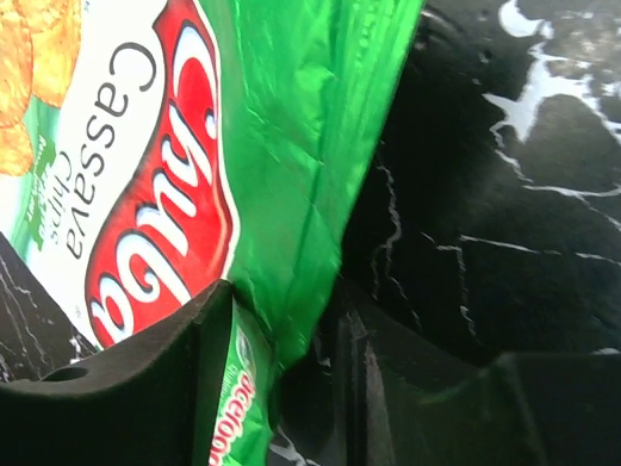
Question: Please determine whether the point at (x=280, y=268) is closer to the camera than the point at (x=11, y=87). (Y/N)
Answer: Y

Question: Say how much deeper the point at (x=119, y=272) sits than the point at (x=547, y=234). Give it in millimeters.
Answer: Looks like 55 millimetres.

Question: Is the point at (x=190, y=272) farther from the camera than the point at (x=510, y=340), or is it the other way around?
Answer: My answer is the point at (x=190, y=272).

Question: Estimate how far from the lens the point at (x=159, y=360) is. Give it in millimeters.
Answer: It's 80 millimetres away.

Question: Estimate, in the real 3D scene, the distance from the point at (x=159, y=360) to the point at (x=119, y=272). Give it in millimeters.
Answer: Around 99 millimetres, point to point.

